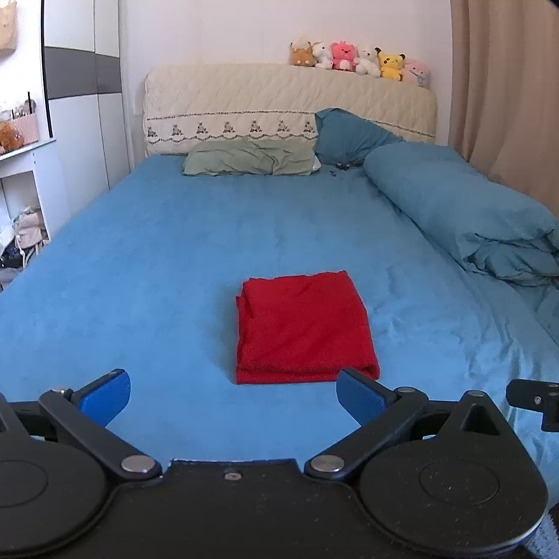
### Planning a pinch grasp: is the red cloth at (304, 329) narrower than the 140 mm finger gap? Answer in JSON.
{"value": false}

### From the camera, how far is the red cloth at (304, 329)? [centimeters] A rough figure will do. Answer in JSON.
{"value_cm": 52}

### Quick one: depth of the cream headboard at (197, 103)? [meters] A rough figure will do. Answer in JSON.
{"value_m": 1.57}

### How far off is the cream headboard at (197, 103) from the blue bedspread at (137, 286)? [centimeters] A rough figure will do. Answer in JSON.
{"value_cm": 141}

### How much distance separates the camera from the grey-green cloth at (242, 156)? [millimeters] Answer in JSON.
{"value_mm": 1383}

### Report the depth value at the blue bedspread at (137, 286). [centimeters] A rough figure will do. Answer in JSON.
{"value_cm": 66}

